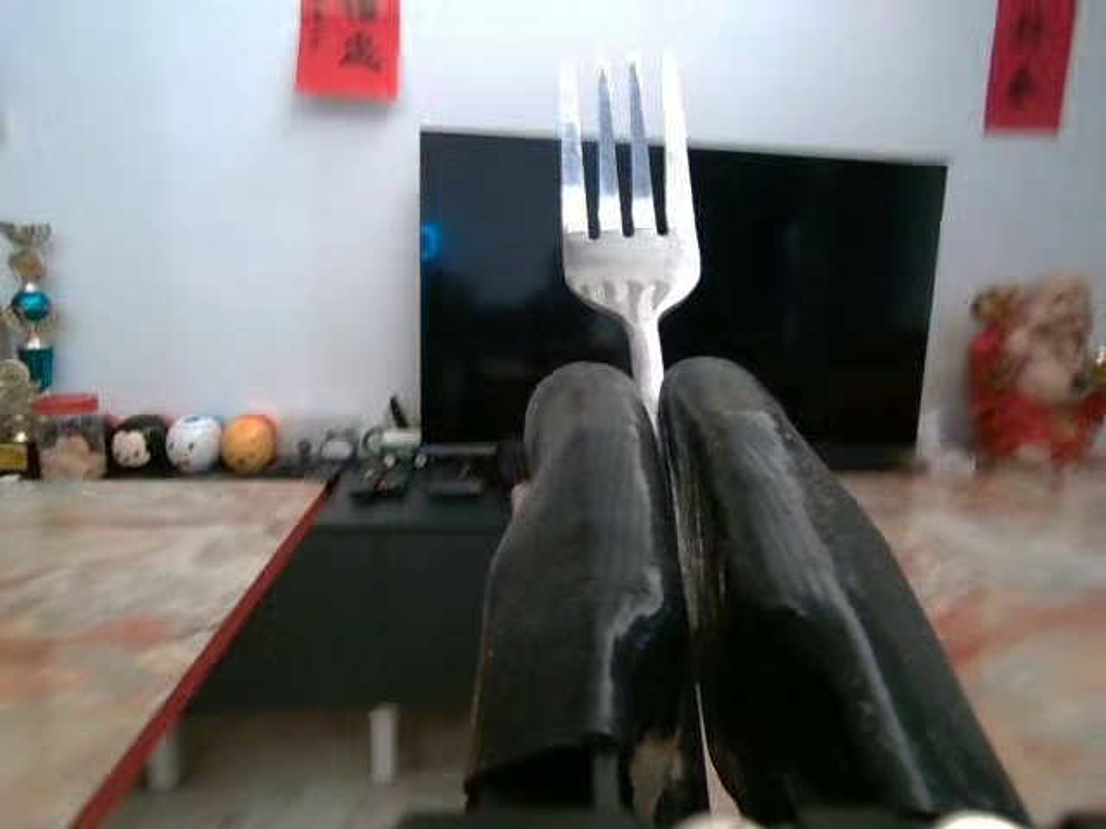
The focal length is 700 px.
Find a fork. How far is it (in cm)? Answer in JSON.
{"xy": [635, 277], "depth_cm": 11.9}
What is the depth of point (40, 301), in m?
1.41
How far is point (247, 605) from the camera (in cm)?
53.7
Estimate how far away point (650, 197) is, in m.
0.12
